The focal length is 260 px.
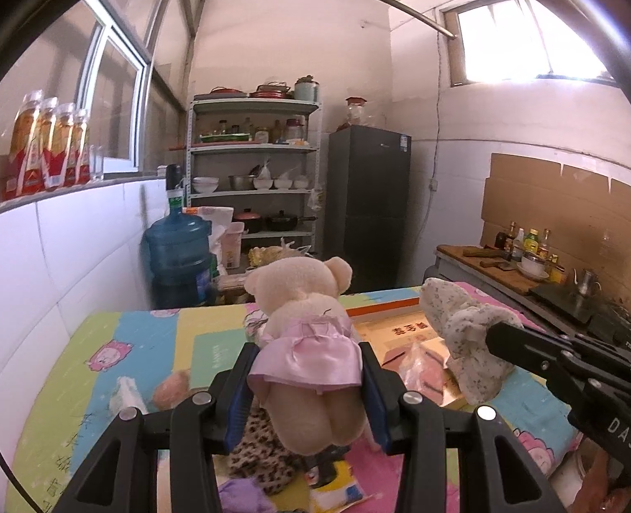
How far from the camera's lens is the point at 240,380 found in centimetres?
8.3

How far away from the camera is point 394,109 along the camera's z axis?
7.425 ft

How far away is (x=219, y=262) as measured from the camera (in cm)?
129.8

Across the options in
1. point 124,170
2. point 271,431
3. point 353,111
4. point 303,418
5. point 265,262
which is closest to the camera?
point 303,418

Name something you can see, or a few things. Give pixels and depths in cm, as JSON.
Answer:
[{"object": "leopard-print cloth", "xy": [261, 455], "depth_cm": 17.2}, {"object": "pink dress", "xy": [307, 325], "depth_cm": 10.7}, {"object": "small printed packet", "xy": [336, 492], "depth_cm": 13.4}]

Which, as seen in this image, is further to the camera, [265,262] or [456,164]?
[456,164]

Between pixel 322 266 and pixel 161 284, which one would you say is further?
pixel 161 284

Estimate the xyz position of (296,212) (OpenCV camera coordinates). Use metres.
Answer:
(-0.166, -0.392, 2.253)

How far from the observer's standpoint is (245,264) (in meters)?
1.514

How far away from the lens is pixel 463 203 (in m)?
1.656

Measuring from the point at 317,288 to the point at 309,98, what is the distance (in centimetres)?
204.1

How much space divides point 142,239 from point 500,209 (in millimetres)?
1926

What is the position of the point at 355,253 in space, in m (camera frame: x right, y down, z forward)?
(0.315, -0.023, 2.042)

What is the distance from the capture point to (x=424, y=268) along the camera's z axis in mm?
2091

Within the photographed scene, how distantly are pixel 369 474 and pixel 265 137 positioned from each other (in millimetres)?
2205

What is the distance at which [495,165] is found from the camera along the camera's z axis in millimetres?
1324

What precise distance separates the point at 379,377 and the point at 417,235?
2267 millimetres

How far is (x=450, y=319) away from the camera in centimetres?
12.8
